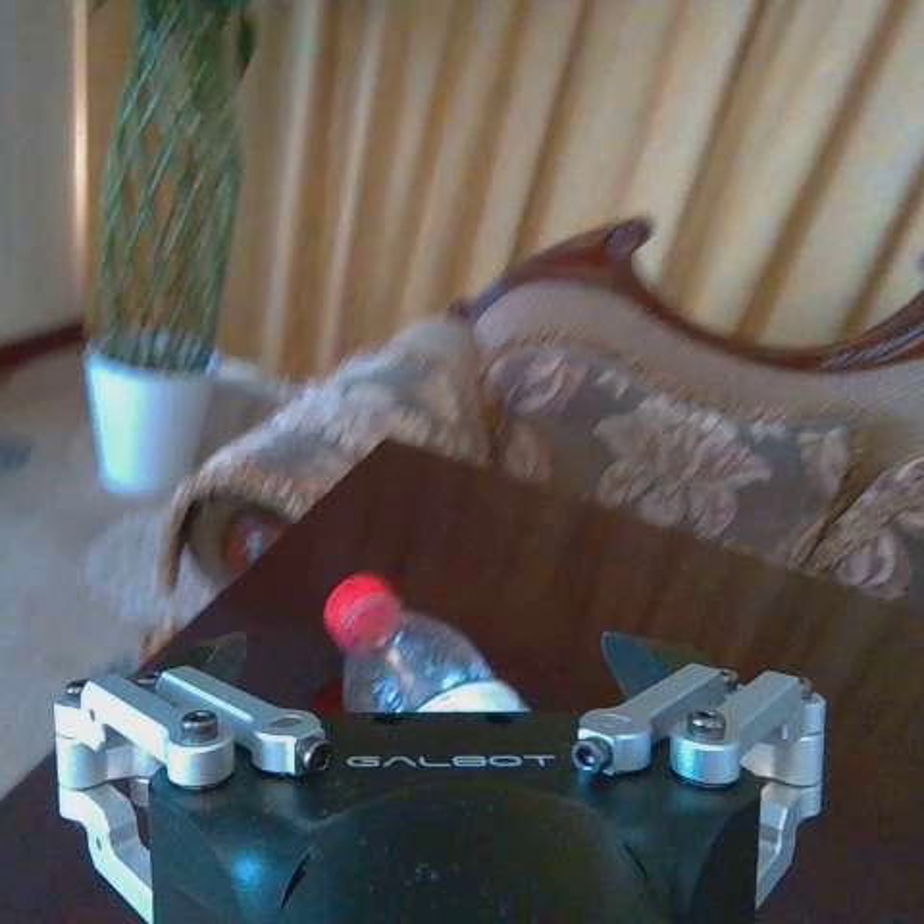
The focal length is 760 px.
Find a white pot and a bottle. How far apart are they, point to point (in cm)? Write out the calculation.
White pot: at (147, 412), depth ≈ 187.6 cm
Bottle: at (412, 663), depth ≈ 29.8 cm
Offset across the image ≈ 64.4 cm
Depth offset = 187.6 − 29.8 = 157.8 cm
Total distance = √(offset across the image² + depth offset²) = √(64.4² + 157.8²) = 170.4 cm
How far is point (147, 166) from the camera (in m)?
1.689
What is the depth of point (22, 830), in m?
0.268
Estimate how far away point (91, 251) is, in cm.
262.2
